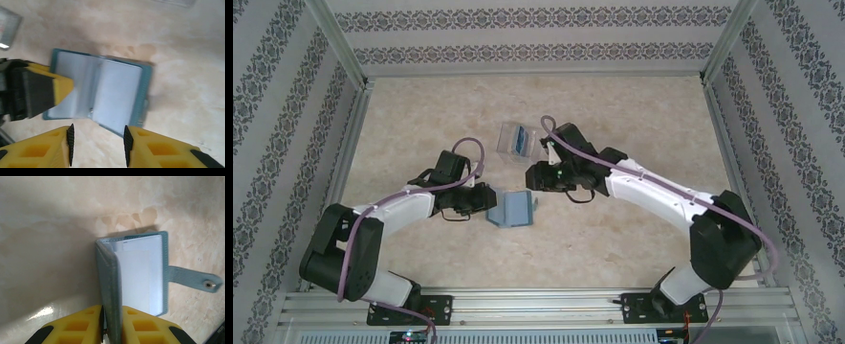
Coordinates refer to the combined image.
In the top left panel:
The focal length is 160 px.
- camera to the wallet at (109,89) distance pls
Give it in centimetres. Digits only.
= 22.3
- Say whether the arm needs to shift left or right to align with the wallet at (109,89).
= right
